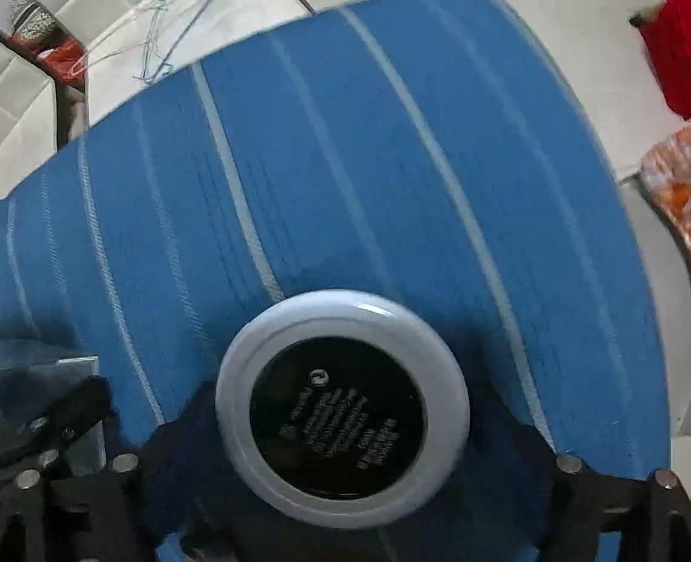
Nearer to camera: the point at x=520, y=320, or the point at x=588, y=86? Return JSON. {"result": "point at x=520, y=320"}
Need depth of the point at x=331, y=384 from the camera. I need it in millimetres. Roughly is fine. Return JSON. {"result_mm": 83}
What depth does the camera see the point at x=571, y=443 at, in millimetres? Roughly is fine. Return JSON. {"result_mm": 95}
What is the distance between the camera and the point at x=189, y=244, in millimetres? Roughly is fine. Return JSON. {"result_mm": 113}
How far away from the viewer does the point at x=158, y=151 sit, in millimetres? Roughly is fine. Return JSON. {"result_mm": 117}
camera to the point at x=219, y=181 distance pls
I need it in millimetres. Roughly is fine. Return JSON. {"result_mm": 113}
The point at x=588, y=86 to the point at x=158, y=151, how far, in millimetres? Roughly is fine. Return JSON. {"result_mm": 807}
